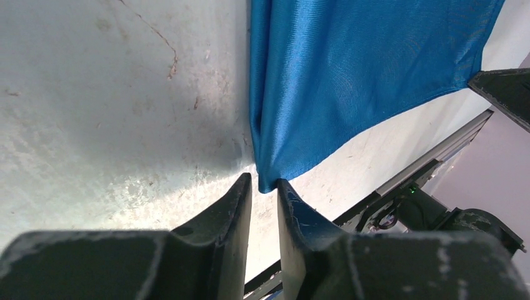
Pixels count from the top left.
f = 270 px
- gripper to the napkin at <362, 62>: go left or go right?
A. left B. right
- B
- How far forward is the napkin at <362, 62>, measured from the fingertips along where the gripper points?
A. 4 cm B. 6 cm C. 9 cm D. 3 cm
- B
